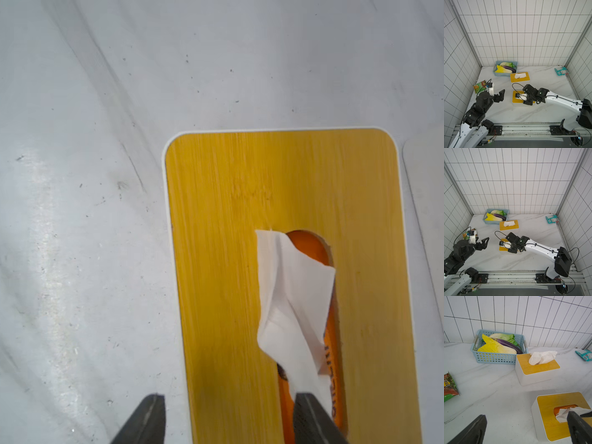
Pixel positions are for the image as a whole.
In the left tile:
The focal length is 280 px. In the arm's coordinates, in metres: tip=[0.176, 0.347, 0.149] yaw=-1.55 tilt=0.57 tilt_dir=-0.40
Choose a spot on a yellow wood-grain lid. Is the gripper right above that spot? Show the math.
Yellow wood-grain lid: at (221, 259)
Going straight down, the gripper lands at: (212, 370)
Offset right in the image ≈ 0.004 m
Offset up in the image ≈ 0.048 m
Image right, in the arm's axes = (cos(yaw), sin(yaw)) = (cos(-1.55), sin(-1.55)) = (0.021, -1.000)
Image up, in the arm's axes = (-sin(yaw), cos(yaw)) = (1.000, 0.021)
Move = offset right · image right + offset up · image up = 0.004 · (0.021, -1.000) + 0.048 · (1.000, 0.021) = (0.048, -0.003) m
Goal = tip + move = (0.176, 0.347) + (0.048, -0.003) = (0.224, 0.344) m
Length of the move = √(0.048² + (-0.003)²) = 0.048 m
Lined up (within 0.02 m)? 0.048 ≥ 0.02, so no
